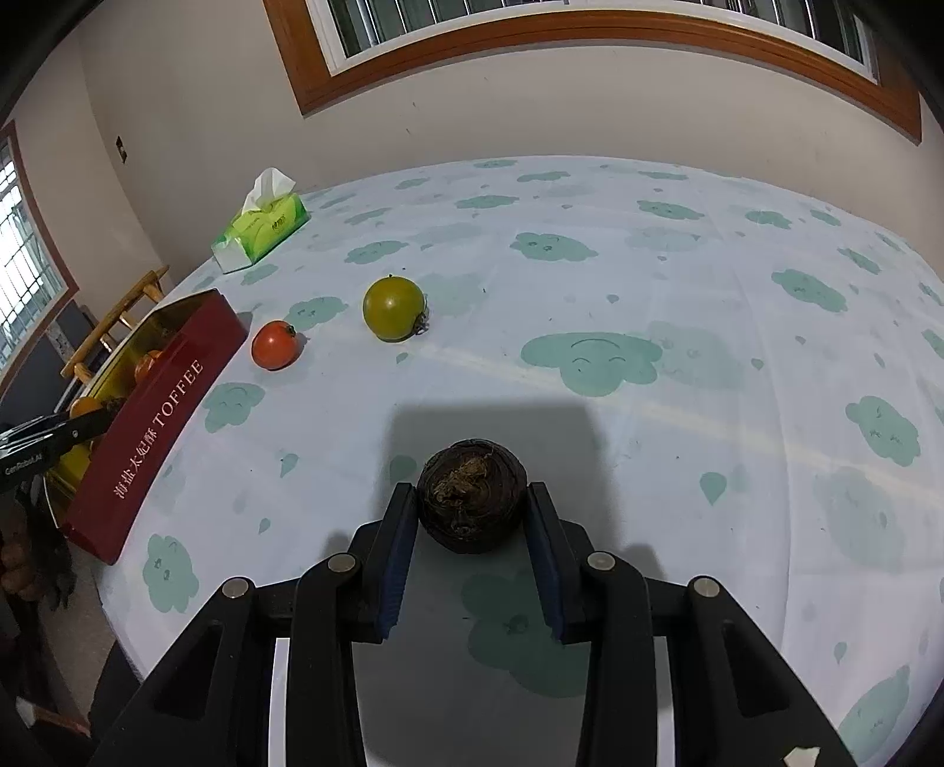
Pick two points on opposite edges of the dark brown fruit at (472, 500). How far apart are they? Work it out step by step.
Physical span ≈ 3.7 cm
Edges: (472, 439), (472, 553)
Apparent span = 553 - 439 = 114 px
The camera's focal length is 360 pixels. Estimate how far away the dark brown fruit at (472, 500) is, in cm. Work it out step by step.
Depth = focal length · physical span / apparent span = 360 · 3.7 / 114 = 11.7 cm
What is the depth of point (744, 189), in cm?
29.6
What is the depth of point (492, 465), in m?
0.112
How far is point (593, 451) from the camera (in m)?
0.136
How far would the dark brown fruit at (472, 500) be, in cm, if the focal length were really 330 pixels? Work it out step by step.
Depth = focal length · physical span / apparent span = 330 · 3.7 / 114 = 10.7 cm
